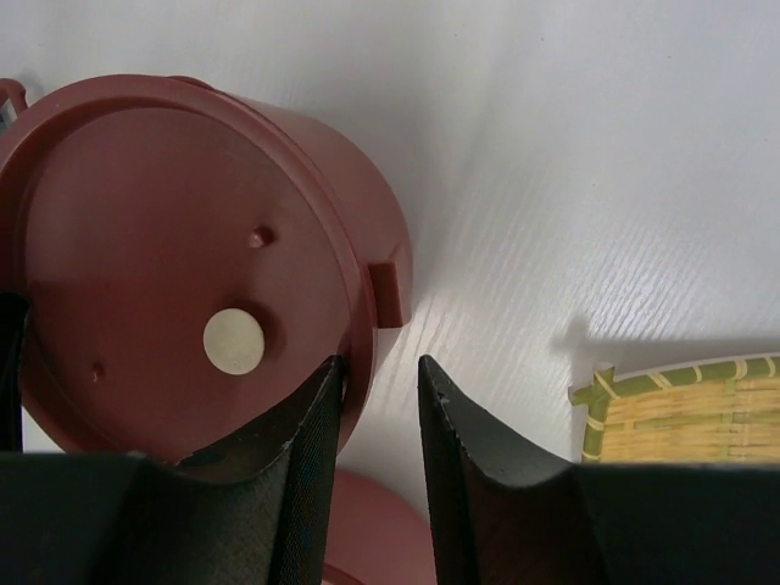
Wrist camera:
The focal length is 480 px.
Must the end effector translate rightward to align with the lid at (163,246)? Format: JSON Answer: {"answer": false}
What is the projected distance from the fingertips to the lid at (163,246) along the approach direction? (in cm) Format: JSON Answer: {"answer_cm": 3.3}
